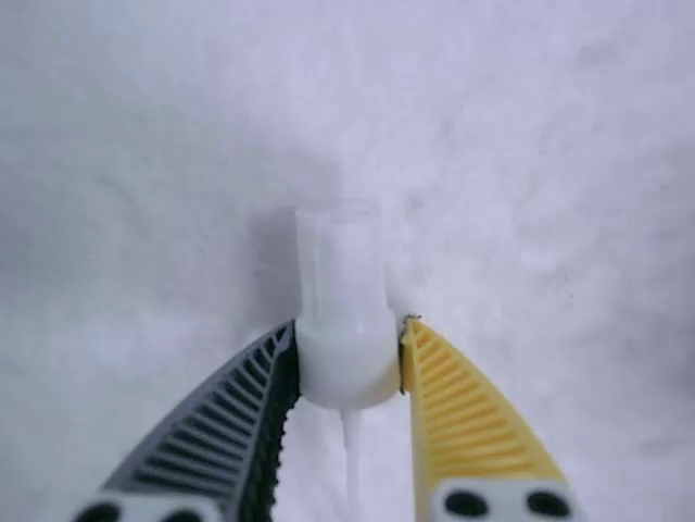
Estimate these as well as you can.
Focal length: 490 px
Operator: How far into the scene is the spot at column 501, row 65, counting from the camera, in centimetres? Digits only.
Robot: 11.0
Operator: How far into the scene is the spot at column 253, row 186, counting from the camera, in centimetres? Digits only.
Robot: 11.8
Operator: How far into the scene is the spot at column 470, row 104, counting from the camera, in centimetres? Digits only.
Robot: 11.3
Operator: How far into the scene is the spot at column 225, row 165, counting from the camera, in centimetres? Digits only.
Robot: 11.7
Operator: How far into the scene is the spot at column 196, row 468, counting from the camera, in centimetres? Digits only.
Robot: 8.2
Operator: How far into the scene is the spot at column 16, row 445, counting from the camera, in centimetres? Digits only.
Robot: 13.9
